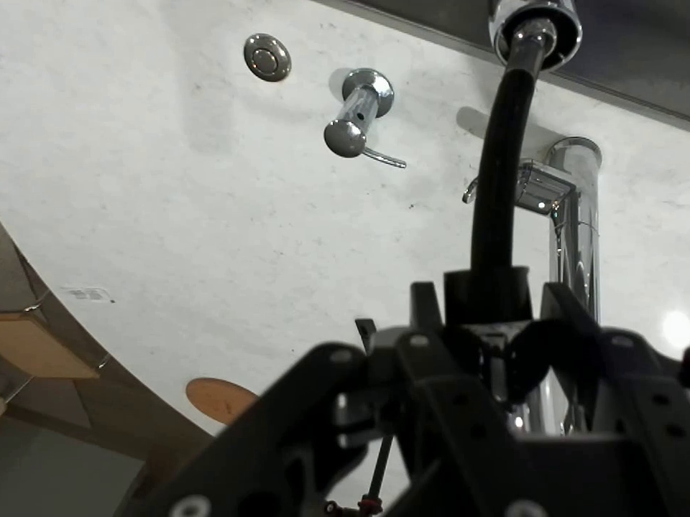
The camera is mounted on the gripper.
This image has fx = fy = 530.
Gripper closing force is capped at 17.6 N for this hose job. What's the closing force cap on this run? 17.6 N
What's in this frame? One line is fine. A black gripper is at a pull-out faucet hose above a pale countertop, with chrome sink fittings along the sink edge.
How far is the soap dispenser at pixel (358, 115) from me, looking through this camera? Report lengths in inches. 18.2
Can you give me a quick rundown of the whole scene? The view looks down on a pale, lightly marbled countertop with a curved edge, and a dark sink runs along the top right. A chrome faucet, a pump-style dispenser and a round chrome button are set into the counter, and black gripper parts fill the bottom around a black hose. A brown round object sits near the counter's edge, with part of a wooden chair or stool visible at lower left.
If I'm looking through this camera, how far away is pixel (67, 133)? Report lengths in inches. 26.9
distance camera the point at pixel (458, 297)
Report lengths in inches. 6.3
